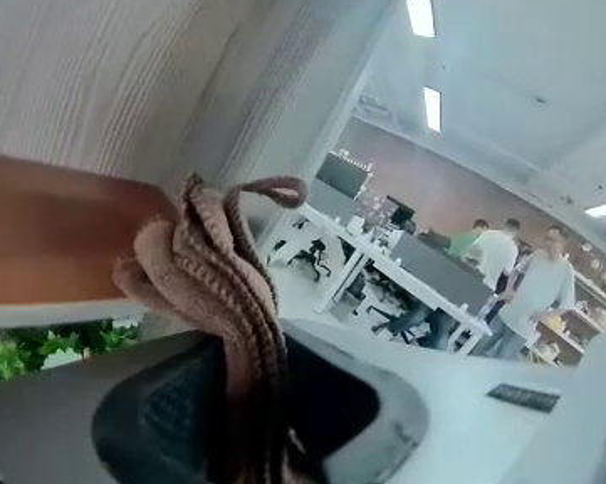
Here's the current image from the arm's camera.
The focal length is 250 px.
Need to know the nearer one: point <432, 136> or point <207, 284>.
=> Point <207, 284>
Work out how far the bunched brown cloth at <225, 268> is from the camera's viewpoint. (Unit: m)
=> 0.1 m
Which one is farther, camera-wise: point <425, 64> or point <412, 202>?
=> Point <412, 202>
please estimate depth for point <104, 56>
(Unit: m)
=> 0.1 m
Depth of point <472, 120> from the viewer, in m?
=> 3.1 m
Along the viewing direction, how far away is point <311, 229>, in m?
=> 2.9 m
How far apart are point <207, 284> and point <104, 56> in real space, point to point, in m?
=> 0.2 m
